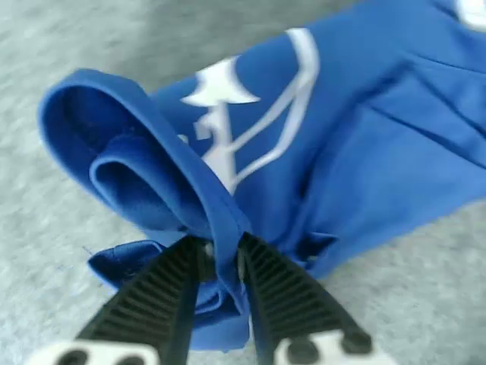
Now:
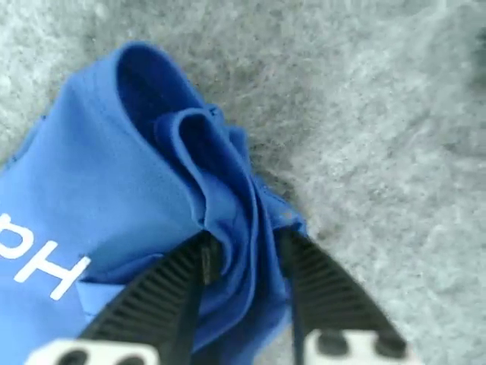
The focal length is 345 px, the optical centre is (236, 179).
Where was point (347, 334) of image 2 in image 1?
on the gripper
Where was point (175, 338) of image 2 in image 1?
on the gripper
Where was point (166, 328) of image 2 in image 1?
on the gripper
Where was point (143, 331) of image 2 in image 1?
on the gripper
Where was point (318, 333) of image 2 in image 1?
on the gripper
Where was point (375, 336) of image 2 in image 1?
on the gripper
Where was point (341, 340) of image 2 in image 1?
on the gripper
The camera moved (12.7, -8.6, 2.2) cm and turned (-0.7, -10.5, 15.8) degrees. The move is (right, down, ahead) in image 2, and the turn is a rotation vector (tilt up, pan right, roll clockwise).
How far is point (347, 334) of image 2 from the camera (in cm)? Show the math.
In image 1: it moves with the camera, so can't triangulate
Estimated depth ≈ 7.9 cm
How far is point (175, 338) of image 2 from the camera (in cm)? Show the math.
In image 1: it moves with the camera, so can't triangulate
Estimated depth ≈ 8.4 cm
